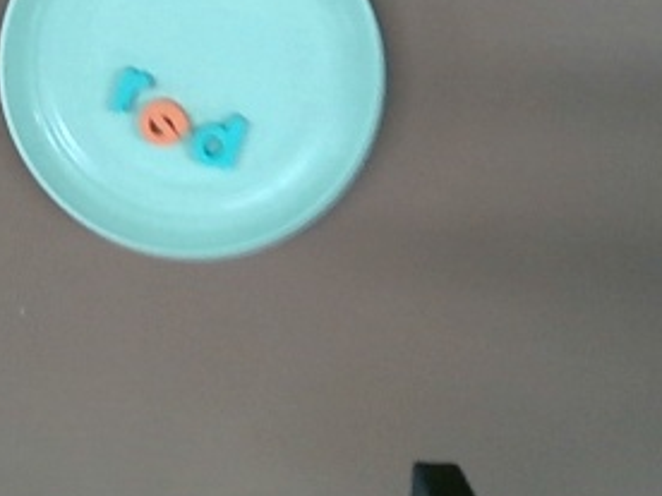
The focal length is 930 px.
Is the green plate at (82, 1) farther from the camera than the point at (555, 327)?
No

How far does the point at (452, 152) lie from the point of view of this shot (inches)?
20.3

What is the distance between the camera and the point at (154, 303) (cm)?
54.6

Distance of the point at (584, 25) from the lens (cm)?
49.2

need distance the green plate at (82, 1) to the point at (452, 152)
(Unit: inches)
8.5

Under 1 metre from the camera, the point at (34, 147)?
Yes

